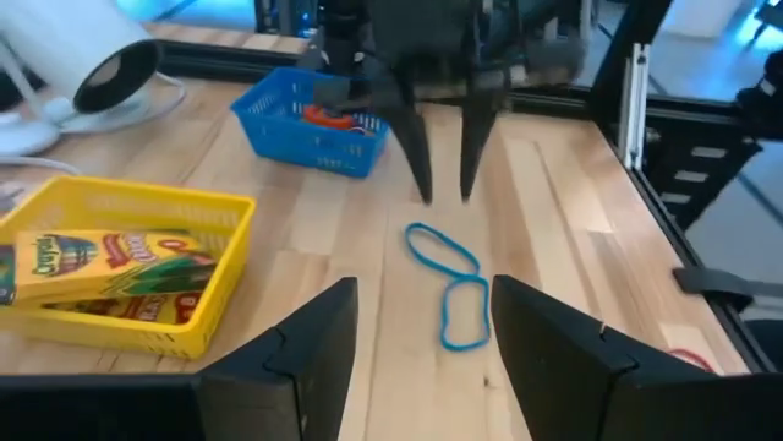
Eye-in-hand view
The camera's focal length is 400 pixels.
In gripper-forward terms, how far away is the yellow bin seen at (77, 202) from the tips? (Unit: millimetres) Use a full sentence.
The forward distance from the fingertips along the tool axis to the yellow bin seen at (77, 202) is 185 millimetres.

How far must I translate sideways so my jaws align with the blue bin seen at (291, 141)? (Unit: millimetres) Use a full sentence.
I need to move sideways to line up with the blue bin seen at (291, 141), and the move is 113 millimetres to the left.

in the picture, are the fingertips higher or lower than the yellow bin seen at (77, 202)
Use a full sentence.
The fingertips are lower in the picture.

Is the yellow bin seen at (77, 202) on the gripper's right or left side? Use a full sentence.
From the hand's current position, the yellow bin seen at (77, 202) is to the left.

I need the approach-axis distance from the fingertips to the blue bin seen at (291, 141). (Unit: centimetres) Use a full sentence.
Along the tool axis, the blue bin seen at (291, 141) sits beyond the tool tip by 30.2 centimetres.

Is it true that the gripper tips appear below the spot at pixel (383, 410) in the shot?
No.

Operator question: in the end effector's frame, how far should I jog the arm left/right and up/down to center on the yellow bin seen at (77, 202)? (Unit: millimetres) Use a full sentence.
In gripper coordinates, pointing the fingers straight at the yellow bin seen at (77, 202) calls for a shift of 249 millimetres to the left and 30 millimetres down.

